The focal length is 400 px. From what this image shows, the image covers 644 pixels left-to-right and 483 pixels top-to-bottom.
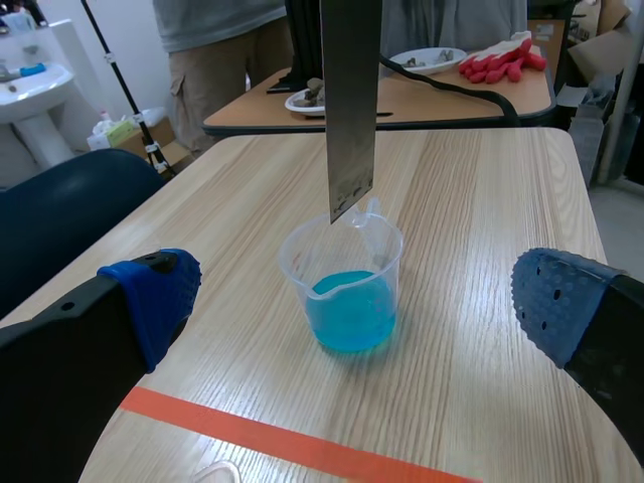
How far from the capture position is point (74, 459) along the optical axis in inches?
3.11

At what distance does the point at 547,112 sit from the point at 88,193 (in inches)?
28.47

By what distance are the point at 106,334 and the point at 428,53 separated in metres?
1.055

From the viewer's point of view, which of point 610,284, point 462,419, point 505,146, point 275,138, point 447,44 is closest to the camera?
point 610,284

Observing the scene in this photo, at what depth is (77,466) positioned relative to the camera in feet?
0.263

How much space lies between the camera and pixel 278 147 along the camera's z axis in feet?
2.259

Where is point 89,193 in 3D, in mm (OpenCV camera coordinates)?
(-358, -85, 598)

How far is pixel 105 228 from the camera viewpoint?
0.606m

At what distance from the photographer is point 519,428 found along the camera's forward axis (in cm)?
25.3

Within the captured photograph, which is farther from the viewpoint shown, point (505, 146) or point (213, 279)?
point (505, 146)

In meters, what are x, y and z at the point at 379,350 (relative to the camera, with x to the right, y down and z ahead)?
(0.045, 0.082, 0.320)

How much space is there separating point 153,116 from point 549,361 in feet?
7.245

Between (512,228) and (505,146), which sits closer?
(512,228)

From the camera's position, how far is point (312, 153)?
64.5cm

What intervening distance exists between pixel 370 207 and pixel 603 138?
1.721 m

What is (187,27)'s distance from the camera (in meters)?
0.998

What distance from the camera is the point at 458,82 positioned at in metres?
0.795
